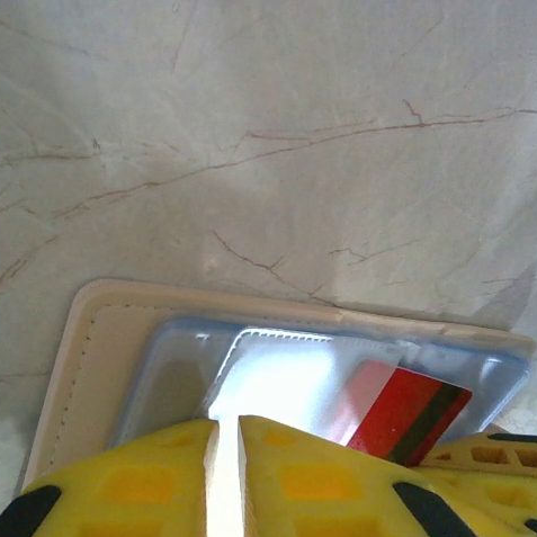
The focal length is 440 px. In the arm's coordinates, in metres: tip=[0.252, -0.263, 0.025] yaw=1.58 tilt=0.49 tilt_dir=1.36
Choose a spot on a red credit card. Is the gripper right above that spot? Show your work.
Red credit card: pixel (414, 408)
Where the gripper would land: (213, 422)
Error right in the picture ~ 0.062 m
Error up in the picture ~ -0.023 m, after correcting for the viewing angle (in raw pixels, the point is above the landing spot)
Picture right, in the arm's axes = (cos(yaw), sin(yaw)) = (cos(1.58), sin(1.58)) = (-0.009, 1.000)
Picture up, in the arm's axes = (-sin(yaw), cos(yaw)) = (-1.000, -0.009)
Move = error right * picture right + error up * picture up = 0.062 * (-0.009, 1.000) + (-0.023) * (-1.000, -0.009) = (0.022, 0.062) m
Target = tip + move = (0.252, -0.263) + (0.022, 0.062) = (0.274, -0.201) m
Distance to move = sqrt(0.022**2 + 0.062**2) = 0.066 m
Lined up (within 0.02 m)? 0.066 >= 0.02, so no
